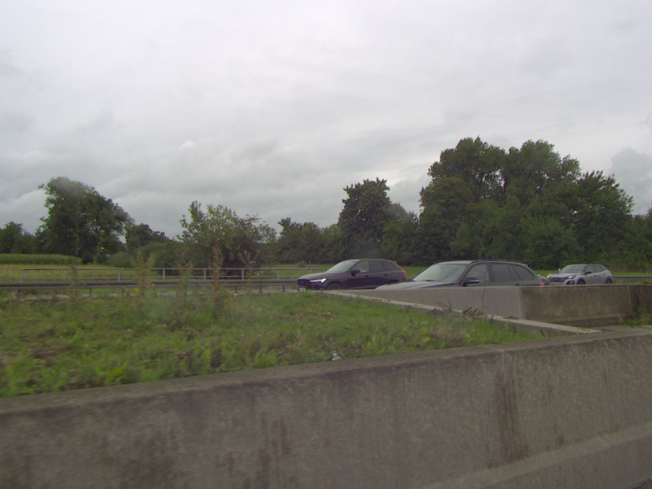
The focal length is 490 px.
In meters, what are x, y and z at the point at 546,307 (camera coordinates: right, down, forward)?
(4.20, 1.17, 9.56)

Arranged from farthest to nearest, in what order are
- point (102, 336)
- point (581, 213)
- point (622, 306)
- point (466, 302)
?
point (581, 213), point (622, 306), point (466, 302), point (102, 336)

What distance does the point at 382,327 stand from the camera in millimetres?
3725

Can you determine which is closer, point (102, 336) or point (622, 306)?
point (102, 336)

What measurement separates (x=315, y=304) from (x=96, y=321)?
2478mm

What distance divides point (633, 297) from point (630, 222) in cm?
7087

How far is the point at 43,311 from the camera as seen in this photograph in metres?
4.25

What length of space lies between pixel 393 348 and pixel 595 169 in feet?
282

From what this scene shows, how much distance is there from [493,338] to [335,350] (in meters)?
1.22

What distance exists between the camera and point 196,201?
49805 millimetres

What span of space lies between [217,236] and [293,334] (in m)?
45.3

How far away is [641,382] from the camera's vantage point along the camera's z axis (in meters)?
3.67

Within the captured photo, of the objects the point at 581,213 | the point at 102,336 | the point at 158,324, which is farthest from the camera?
the point at 581,213

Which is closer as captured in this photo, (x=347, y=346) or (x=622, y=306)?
(x=347, y=346)

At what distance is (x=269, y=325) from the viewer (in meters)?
3.82

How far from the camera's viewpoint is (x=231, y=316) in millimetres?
3789

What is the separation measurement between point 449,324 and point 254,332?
163 cm

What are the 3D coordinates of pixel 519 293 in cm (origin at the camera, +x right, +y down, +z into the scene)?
(354, 87, 916)

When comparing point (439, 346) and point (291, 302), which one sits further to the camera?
point (291, 302)

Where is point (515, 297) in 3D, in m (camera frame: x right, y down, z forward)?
(3.45, 0.93, 9.11)

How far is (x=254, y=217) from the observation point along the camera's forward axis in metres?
52.9

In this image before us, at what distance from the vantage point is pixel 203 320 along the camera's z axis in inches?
150

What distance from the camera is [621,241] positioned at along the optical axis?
70.3m
